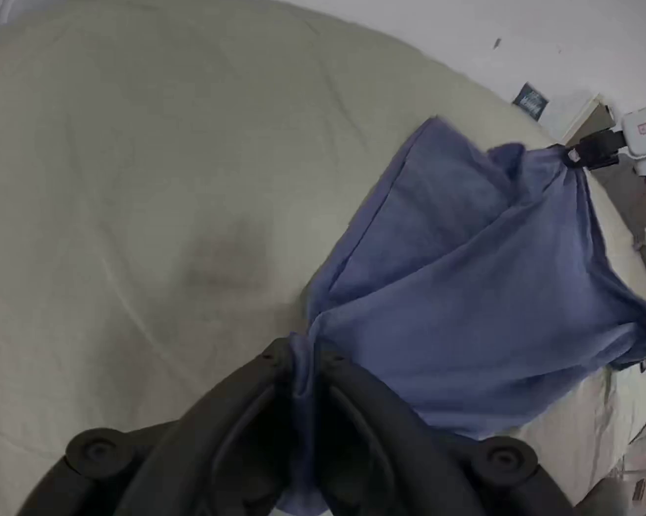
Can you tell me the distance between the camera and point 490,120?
1.691 ft

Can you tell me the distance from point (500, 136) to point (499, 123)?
115 mm

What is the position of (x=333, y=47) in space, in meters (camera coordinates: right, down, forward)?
(0.025, -0.378, 0.407)

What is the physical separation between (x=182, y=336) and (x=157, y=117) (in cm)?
18.1

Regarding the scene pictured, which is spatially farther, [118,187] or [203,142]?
[203,142]

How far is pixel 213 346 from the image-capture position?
0.131 metres

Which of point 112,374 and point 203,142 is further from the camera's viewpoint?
point 203,142

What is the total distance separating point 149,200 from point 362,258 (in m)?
0.143

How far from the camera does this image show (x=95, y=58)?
19.7cm

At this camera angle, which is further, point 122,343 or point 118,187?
point 118,187

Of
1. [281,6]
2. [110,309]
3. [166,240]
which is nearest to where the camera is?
[110,309]

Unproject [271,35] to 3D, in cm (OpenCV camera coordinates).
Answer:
(-8.1, -36.7, 35.6)

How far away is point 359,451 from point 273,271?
0.373 feet

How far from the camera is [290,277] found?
164 millimetres

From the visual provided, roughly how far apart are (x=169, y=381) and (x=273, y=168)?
0.520ft

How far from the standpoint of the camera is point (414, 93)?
0.401 metres

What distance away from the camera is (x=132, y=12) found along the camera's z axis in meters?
0.288

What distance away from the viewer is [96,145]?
0.503 ft

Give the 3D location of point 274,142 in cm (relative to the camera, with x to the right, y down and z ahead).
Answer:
(-4.0, -9.5, 21.4)

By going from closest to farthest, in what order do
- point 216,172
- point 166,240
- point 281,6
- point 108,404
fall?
point 108,404, point 166,240, point 216,172, point 281,6

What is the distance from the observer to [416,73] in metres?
0.497

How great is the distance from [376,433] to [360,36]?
77.0 centimetres

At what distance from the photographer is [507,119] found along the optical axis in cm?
61.4
